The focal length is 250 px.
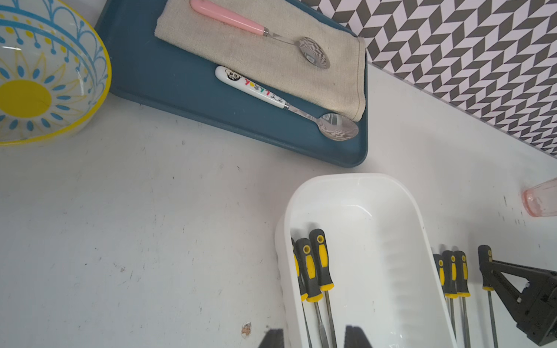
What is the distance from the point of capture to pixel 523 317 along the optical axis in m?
0.26

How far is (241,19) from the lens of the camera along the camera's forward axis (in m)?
0.33

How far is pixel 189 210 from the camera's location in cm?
25.7

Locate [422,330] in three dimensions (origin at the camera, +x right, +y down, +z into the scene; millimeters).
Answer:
(162, 164, 258)

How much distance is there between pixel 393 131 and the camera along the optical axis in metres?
0.42

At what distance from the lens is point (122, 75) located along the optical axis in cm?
27.7

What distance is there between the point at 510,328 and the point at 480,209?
7.49 inches

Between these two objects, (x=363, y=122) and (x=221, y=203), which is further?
(x=363, y=122)

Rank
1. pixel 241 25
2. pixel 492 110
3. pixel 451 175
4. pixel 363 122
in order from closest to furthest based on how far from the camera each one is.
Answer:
pixel 241 25, pixel 363 122, pixel 451 175, pixel 492 110

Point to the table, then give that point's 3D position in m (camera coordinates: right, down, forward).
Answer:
(117, 244), at (-0.142, 0.059, 0.228)

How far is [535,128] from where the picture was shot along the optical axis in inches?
21.85

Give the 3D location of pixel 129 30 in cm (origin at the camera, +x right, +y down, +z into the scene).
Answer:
(-16.4, -14.8, 29.8)

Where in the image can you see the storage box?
[350,179]

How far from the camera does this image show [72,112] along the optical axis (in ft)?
0.81

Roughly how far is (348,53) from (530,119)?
19.01 inches

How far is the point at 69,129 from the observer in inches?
7.99

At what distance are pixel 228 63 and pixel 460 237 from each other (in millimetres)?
434

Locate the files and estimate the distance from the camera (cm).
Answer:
[318, 262], 26.3 cm

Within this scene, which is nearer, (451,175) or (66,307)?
(66,307)

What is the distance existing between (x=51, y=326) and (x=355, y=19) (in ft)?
1.60
